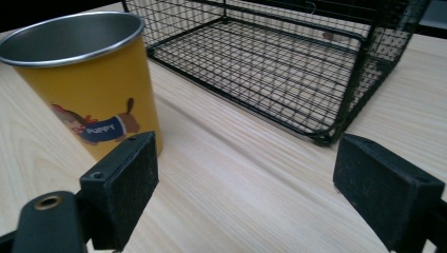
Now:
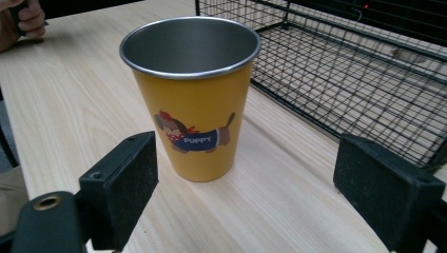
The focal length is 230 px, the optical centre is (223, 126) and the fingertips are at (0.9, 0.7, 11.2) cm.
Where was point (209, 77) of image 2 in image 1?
[91, 59]
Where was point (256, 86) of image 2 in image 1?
[190, 79]
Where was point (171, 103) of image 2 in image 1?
[59, 94]
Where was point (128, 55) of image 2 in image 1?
[5, 54]
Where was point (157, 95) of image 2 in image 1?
[43, 88]
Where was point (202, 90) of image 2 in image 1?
[89, 75]
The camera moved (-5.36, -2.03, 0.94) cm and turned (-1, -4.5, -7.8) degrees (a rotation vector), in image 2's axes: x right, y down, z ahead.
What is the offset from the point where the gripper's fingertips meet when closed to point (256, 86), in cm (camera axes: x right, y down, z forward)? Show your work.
Same point in image 1: (190, 79)
Lens distortion: small
Without the rotation = (190, 79) rotated by (1, 4.5, 7.8) degrees = (215, 72)
Shift in x = 215 − 256 = -41 px
Pixels from centre = 215 − 223 = -8 px
Depth = (focal length × move right − pixels from centre × move ahead) / shift = (230 × (-5.36) − (-8) × 0.94) / (-41) = (-1232.8 − (-7.52)) / (-41) = -1225.28 / (-41) = 29.9 cm
Right of the camera = (x − centre x) × depth / focal length = (256 − 223) × 29.9 / 230 = 4.3 cm
Down from the camera = (y − centre y) × depth / focal length = (86 − 126) × 29.9 / 230 = -5.2 cm
From the fingertips = (right, down, depth) − fingertips = (4.3, -5.2, 29.9) − (0.9, 0.7, 11.2) = (3.4, -5.9, 18.7) cm
Would closing now pinch that exact spot? no
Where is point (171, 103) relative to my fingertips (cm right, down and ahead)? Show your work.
Same point in image 1: (59, 94)
Lens distortion: small
Without the rotation = (59, 94) rotated by (1, 4.5, 7.8) degrees = (90, 72)
Shift in x = 90 − 171 = -81 px
Pixels from centre = 90 − 223 = -133 px
Depth = (focal length × move right − pixels from centre × move ahead) / shift = (230 × (-5.36) − (-133) × 0.94) / (-81) = (-1232.8 − (-125.02)) / (-81) = -1107.78 / (-81) = 13.7 cm
Right of the camera = (x − centre x) × depth / focal length = (171 − 223) × 13.7 / 230 = -3.1 cm
Down from the camera = (y − centre y) × depth / focal length = (103 − 126) × 13.7 / 230 = -1.4 cm
From the fingertips = (right, down, depth) − fingertips = (-3.1, -1.4, 13.7) − (0.9, 0.7, 11.2) = (-4.0, -2.1, 2.5) cm
Would closing now pinch that exact spot? no
